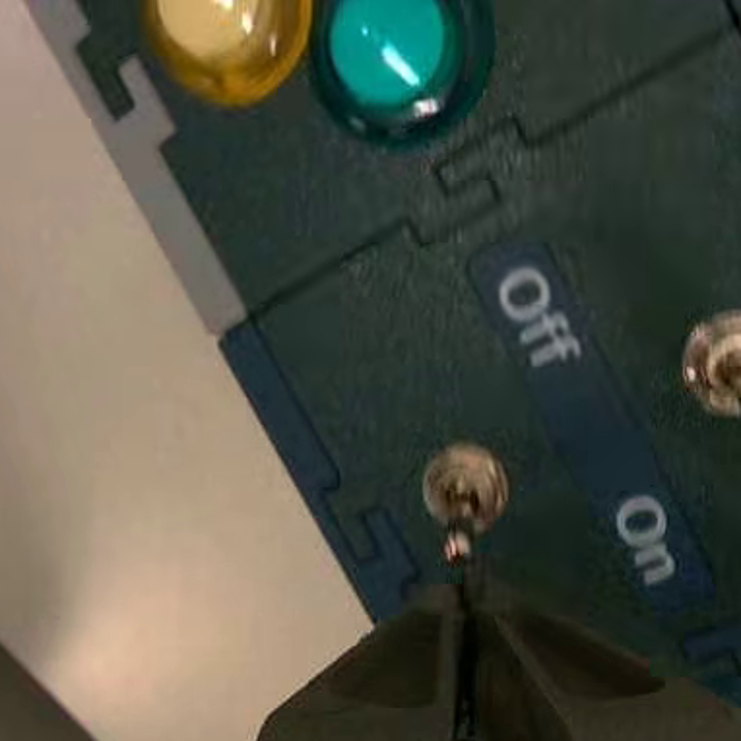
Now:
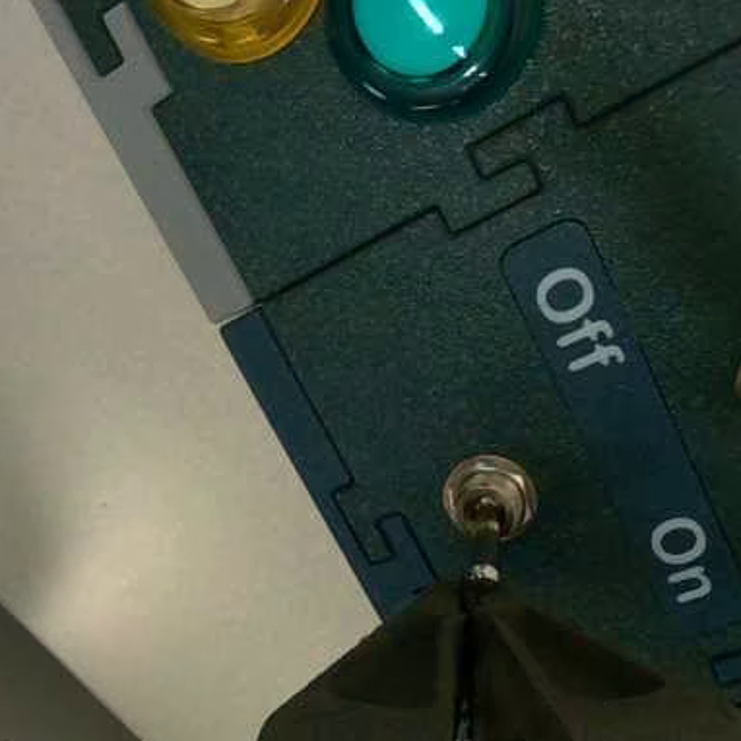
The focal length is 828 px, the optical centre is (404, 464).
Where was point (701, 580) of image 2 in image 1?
[664, 559]
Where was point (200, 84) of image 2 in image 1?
[202, 123]
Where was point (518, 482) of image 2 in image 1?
[490, 468]
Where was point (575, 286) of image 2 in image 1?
[532, 286]
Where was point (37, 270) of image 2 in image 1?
[55, 322]
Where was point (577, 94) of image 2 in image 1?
[526, 117]
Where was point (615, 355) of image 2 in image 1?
[572, 347]
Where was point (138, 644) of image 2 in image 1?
[141, 686]
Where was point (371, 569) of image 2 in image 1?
[359, 567]
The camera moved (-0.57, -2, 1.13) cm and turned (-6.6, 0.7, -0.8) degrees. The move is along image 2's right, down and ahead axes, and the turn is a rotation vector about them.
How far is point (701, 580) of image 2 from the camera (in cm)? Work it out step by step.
Match in image 1: (664, 559)
Lens distortion: small
Corrected for the turn = (664, 559) rotated by (6.6, -0.7, 0.8) degrees = (651, 467)
Disparity in y = 467 − 580 = -113 px
Pixels from centre = 467 − 464 = 3 px
Depth = (focal length × move down − pixels from centre × move ahead) / disparity = (828 × (-2) − 3 × 1.13) / (-113) = (-1656 − 3.39) / (-113) = -1659.39 / (-113) = 14.7 cm
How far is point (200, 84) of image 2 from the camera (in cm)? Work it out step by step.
Match in image 1: (202, 123)
Lens distortion: small
Corrected for the turn = (202, 123) rotated by (6.6, -0.7, 0.8) degrees = (185, 1)
Disparity in y = 1 − 84 = -83 px
Pixels from centre = 1 − 464 = -463 px
Depth = (focal length × move down − pixels from centre × move ahead) / disparity = (828 × (-2) − (-463) × 1.13) / (-83) = (-1656 − (-523.19)) / (-83) = -1132.81 / (-83) = 13.6 cm
